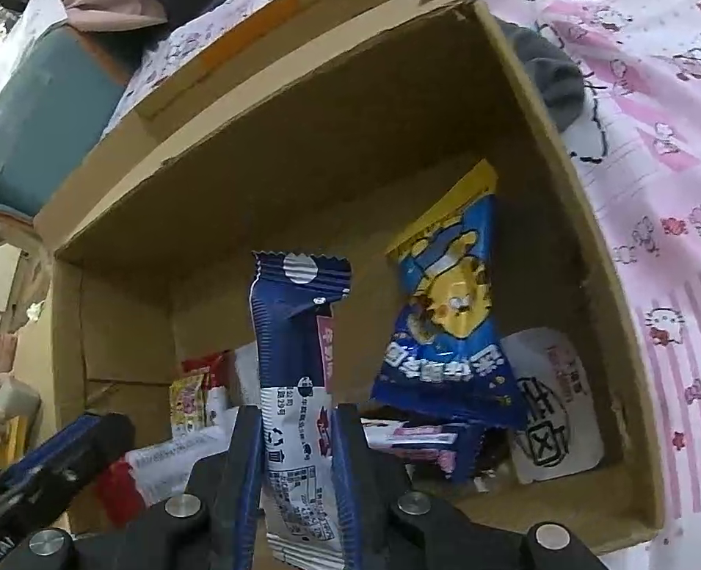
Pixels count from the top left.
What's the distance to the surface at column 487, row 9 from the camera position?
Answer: 13.6cm
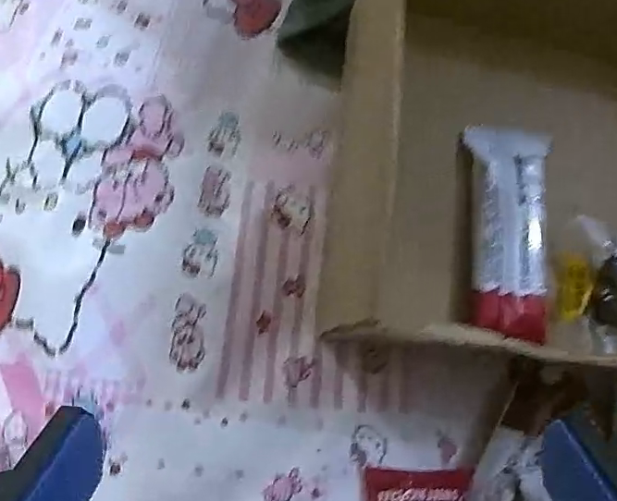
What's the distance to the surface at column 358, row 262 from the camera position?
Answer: 17.3cm
